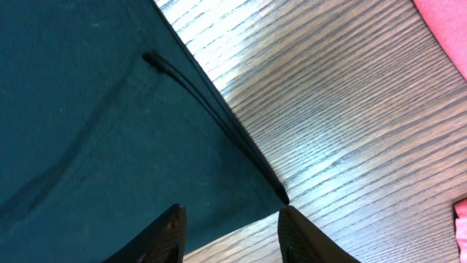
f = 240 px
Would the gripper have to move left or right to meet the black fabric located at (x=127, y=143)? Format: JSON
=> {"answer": "left"}
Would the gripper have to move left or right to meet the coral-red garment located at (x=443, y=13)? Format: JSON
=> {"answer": "right"}
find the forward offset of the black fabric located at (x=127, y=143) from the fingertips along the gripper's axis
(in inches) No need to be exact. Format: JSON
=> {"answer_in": 4}
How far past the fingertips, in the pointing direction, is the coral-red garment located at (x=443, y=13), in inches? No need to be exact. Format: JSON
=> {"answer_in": 4}
